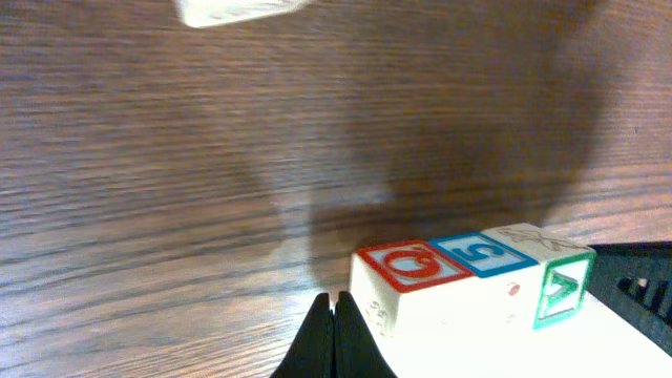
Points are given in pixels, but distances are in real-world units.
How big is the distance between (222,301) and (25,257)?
5.0 centimetres

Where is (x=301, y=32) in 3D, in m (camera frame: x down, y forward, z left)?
(-0.044, 0.095, 0.010)

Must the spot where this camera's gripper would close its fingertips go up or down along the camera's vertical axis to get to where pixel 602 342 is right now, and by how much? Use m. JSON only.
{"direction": "down", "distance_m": 0.069}

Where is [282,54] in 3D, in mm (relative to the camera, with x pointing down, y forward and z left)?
(-38, 94, 15)

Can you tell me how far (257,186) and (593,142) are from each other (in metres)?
0.16

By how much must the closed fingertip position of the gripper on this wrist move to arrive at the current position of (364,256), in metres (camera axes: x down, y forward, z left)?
(-0.011, 0.021, -0.010)

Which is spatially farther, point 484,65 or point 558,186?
point 558,186

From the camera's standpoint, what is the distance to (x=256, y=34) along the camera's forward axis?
90 mm

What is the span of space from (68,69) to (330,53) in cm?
6.4

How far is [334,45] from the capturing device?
0.10 meters

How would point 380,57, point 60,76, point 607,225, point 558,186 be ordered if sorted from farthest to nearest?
point 607,225 > point 558,186 > point 380,57 > point 60,76

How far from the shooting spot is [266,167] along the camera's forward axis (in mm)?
101

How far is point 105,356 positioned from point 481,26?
15.8 cm

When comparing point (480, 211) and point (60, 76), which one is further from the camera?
point (480, 211)

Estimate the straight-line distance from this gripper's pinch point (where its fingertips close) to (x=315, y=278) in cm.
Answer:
2.3

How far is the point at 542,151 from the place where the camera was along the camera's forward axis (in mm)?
149

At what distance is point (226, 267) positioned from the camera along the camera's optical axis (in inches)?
4.06

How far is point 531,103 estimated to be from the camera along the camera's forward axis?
0.14 metres

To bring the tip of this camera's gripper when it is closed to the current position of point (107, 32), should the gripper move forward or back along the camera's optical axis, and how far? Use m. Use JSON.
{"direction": "back", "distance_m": 0.018}

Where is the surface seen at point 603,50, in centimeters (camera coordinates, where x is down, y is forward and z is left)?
(-6.2, 15.0, -11.8)

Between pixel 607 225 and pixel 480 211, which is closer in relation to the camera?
pixel 480 211

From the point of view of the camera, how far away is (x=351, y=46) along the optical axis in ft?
0.33

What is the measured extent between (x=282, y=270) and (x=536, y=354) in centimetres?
16.9

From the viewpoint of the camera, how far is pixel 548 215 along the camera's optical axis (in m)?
0.16

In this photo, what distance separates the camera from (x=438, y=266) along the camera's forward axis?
11.2cm

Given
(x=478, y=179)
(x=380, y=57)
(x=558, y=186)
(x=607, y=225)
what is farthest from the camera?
(x=607, y=225)

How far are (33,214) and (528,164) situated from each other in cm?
17.1
